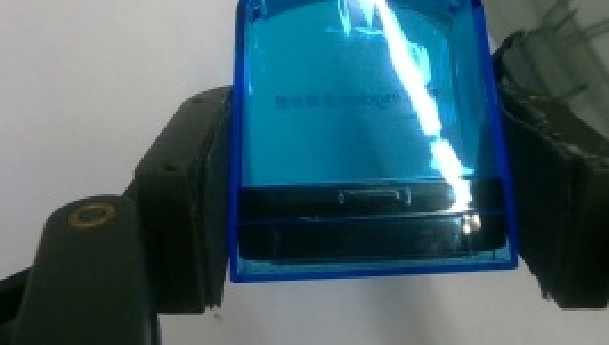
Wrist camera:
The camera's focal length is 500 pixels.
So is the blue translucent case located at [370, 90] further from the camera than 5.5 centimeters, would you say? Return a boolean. true
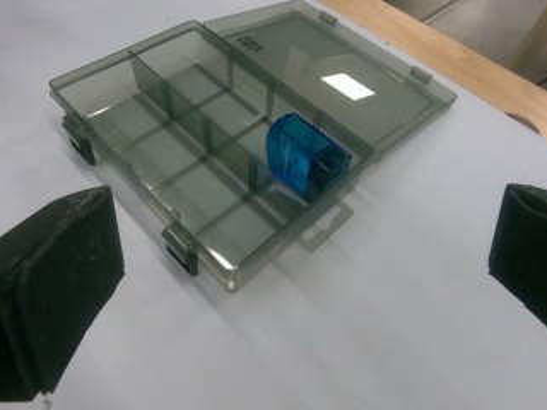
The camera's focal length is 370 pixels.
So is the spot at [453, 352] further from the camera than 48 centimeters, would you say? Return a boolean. false
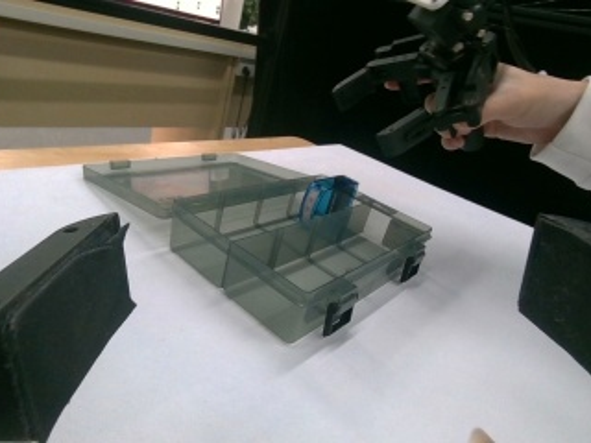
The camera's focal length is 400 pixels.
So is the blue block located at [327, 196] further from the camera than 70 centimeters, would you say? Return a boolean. false
